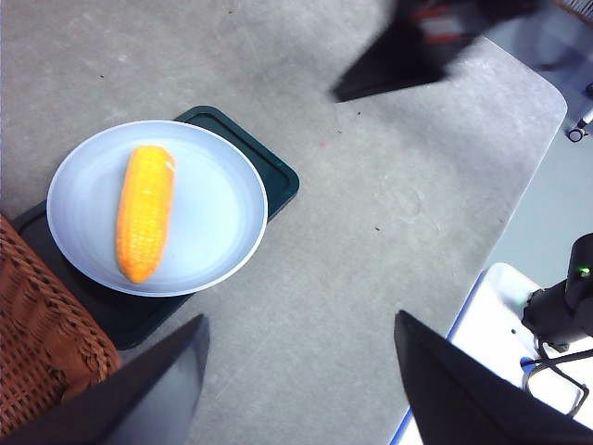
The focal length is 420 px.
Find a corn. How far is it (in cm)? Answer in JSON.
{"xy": [145, 210], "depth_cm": 38.7}
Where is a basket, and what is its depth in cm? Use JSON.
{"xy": [38, 324], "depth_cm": 32.4}
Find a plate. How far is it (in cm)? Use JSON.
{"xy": [217, 209], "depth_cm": 45.3}
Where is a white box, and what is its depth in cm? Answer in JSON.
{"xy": [520, 343], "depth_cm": 47.3}
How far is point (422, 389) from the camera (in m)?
0.10
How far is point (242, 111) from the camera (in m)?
0.54
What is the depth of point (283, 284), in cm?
43.7
